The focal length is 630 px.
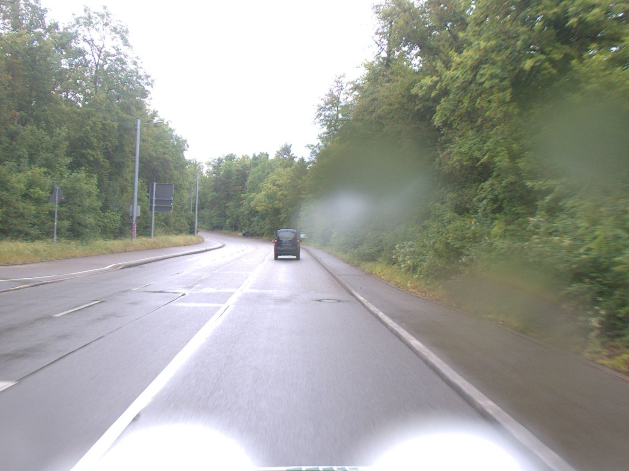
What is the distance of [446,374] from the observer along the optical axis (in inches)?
280

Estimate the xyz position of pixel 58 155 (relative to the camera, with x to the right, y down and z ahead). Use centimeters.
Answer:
(-1525, -455, 3752)

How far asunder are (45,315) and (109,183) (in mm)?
34879

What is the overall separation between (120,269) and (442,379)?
22.7 metres

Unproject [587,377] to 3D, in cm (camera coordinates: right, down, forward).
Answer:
(292, 146, 687)

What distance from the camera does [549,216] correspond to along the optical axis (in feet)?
38.7

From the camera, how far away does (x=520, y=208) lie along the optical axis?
42.2ft

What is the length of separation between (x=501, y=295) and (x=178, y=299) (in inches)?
309

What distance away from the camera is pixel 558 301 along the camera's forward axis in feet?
32.7

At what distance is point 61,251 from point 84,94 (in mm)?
18356

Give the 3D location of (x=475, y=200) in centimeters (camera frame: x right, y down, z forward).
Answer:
(436, -91, 1726)

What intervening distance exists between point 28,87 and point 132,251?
13571mm

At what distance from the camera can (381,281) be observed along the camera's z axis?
21.2 meters

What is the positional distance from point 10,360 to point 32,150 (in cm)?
3273

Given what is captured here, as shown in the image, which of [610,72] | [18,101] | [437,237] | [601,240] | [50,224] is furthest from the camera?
[18,101]

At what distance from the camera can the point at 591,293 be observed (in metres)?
9.20

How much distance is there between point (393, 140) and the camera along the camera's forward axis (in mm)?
29606

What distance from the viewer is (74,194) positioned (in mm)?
34111

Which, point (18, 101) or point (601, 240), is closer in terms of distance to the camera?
point (601, 240)

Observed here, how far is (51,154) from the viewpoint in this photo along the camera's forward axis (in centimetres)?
3751

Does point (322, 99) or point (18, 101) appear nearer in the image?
point (322, 99)

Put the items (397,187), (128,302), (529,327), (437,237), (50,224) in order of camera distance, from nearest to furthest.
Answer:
(529,327) < (128,302) < (437,237) < (397,187) < (50,224)

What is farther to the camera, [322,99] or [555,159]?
[322,99]
